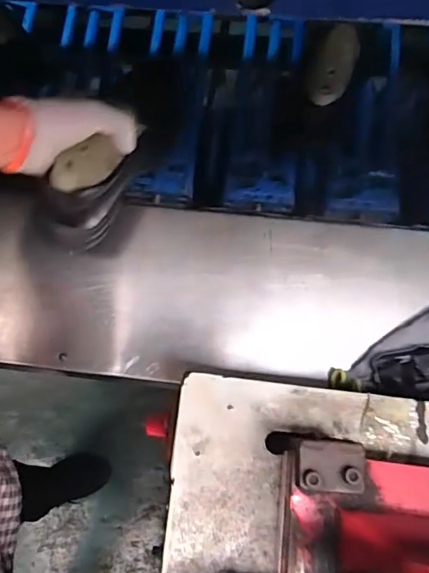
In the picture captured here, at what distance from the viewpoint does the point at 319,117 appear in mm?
735

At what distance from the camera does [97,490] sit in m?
1.205

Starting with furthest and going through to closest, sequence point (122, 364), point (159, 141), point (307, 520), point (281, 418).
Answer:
point (159, 141) > point (122, 364) > point (281, 418) > point (307, 520)

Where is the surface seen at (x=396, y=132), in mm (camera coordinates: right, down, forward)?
(414, -352, 1236)

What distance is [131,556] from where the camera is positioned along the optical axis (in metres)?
1.197

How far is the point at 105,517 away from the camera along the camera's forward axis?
1.211 m

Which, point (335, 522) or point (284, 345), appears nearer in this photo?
point (335, 522)

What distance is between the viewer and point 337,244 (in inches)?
26.15

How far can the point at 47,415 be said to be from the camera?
125.1cm

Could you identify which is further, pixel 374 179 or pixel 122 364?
pixel 374 179

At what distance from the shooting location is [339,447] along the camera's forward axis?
383 millimetres

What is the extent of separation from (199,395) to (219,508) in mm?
96

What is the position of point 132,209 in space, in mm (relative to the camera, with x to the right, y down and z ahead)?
(-111, -97, 655)

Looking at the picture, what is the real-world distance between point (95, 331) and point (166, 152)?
27.8 centimetres

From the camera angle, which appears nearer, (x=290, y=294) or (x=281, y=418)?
(x=281, y=418)

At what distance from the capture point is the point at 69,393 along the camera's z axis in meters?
1.275

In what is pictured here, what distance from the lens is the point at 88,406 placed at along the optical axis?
1269 mm

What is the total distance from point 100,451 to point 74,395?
0.161 metres

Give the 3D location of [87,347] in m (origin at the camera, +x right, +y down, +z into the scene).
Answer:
(-0.162, 0.078, 0.610)

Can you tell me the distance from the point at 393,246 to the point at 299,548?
1.376ft

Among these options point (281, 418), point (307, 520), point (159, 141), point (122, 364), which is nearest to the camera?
point (307, 520)

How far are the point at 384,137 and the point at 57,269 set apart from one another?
91.7 centimetres

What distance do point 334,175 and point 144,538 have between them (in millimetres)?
978
